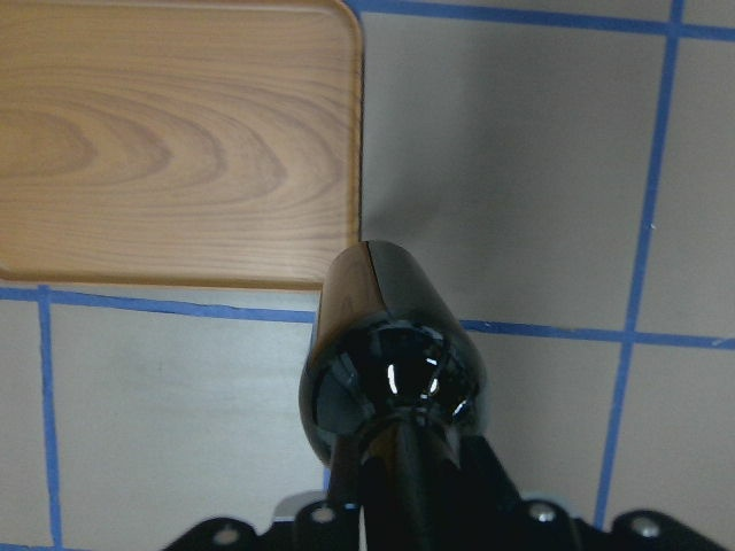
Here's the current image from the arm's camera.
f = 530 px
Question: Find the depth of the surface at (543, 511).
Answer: 114 millimeters

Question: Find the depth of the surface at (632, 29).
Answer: 401 millimeters

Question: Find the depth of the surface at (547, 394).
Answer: 454 millimeters

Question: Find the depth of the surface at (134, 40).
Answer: 399 millimeters

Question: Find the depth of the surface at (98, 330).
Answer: 442 millimeters

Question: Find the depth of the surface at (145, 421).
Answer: 457 millimeters

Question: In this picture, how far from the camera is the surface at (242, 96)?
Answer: 406 millimeters

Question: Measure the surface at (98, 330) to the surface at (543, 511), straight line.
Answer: 422 millimeters

